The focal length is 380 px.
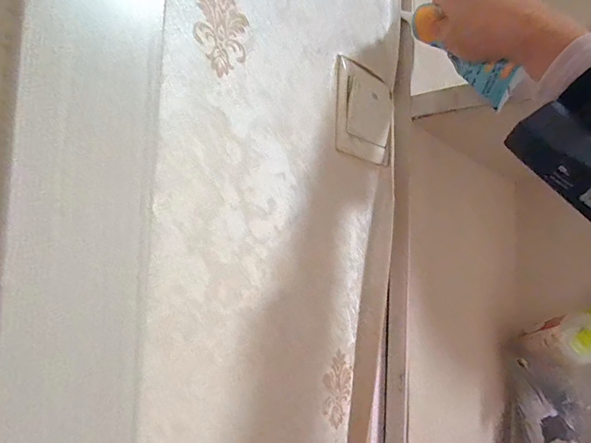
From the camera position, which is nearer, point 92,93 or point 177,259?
point 92,93

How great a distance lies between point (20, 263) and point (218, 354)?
12.6cm

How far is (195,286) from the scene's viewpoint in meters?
0.241

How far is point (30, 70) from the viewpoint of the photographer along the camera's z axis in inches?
6.69

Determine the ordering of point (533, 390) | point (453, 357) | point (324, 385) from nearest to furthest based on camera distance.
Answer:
point (324, 385), point (453, 357), point (533, 390)

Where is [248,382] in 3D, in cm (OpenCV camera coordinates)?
(-3.2, 11.1, 26.7)

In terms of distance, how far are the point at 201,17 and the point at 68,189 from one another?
0.138 meters

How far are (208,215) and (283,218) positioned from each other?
0.065 metres

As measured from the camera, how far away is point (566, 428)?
0.533 metres

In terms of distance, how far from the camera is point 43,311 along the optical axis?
17.3cm

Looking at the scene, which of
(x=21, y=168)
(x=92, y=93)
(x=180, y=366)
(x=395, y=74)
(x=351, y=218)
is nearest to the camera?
(x=21, y=168)

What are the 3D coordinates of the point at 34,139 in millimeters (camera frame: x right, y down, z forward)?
(-108, -34, 170)

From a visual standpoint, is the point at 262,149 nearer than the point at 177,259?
No

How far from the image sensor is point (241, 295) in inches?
10.42

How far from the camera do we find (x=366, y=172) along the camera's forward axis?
369 mm

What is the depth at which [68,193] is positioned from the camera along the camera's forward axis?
17.9 cm

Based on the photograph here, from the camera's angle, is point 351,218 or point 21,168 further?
point 351,218

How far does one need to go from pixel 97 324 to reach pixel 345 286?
20.9cm

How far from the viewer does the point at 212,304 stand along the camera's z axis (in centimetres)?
24.9

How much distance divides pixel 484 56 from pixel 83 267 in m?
0.311

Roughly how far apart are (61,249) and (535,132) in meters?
0.247

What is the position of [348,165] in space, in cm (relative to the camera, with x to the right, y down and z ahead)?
(4.9, -5.1, 34.9)

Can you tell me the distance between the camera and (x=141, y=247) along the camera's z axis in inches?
7.93
